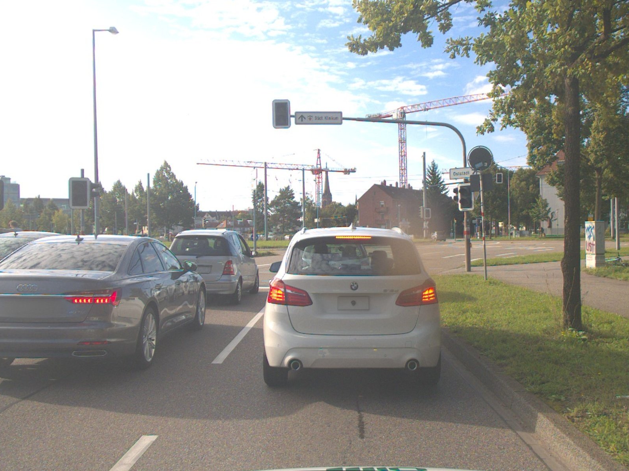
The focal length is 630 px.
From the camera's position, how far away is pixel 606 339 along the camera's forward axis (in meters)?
7.61

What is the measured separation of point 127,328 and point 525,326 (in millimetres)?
5122

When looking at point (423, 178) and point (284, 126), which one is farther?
point (423, 178)

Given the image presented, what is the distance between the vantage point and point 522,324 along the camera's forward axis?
8.48m

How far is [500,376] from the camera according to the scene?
6143mm

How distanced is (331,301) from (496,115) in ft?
16.4

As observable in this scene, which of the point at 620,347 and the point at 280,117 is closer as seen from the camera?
the point at 620,347

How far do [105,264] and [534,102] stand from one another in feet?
22.2

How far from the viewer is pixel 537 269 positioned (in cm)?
2241

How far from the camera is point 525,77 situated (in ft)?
30.1

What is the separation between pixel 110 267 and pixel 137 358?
1014mm

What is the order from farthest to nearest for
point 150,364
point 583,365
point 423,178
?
point 423,178
point 150,364
point 583,365

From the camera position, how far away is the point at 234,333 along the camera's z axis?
9899 millimetres

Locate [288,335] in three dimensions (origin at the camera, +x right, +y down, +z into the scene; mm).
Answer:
(-233, 876, 5827)

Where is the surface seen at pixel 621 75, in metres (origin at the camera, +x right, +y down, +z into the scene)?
(4.59, -2.27, 9.28)

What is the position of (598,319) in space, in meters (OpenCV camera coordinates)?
(4.15, 1.16, 9.09)

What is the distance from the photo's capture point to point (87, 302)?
640cm

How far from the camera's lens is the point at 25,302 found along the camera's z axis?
21.2ft

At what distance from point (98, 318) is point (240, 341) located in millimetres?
3018

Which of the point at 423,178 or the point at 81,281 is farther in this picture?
the point at 423,178

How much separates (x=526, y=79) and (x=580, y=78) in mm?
1143

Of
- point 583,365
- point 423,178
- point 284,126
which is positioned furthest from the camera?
point 423,178

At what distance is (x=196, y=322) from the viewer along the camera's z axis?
9914 millimetres
